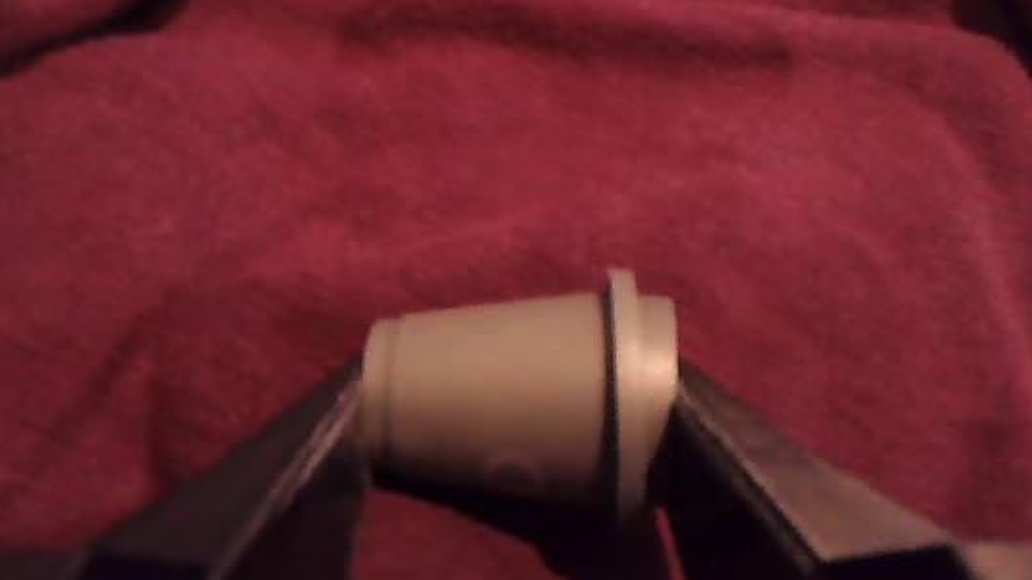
A grasp on the capsule requires a jaw opening of about 26 millimeters.
Measured from the camera, the capsule is 113 millimeters away.
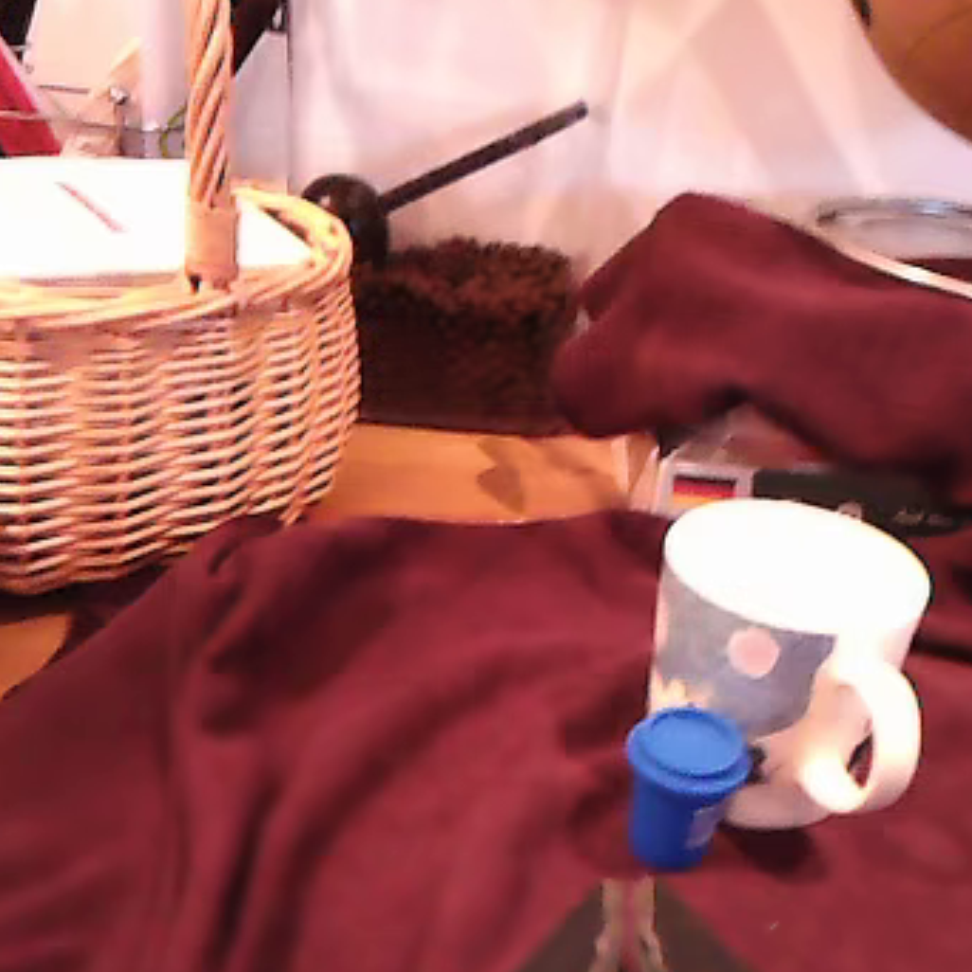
A grasp on the blue capsule requires a jaw opening of about 32 millimeters.
Measured from the camera, the blue capsule is 366 millimeters away.
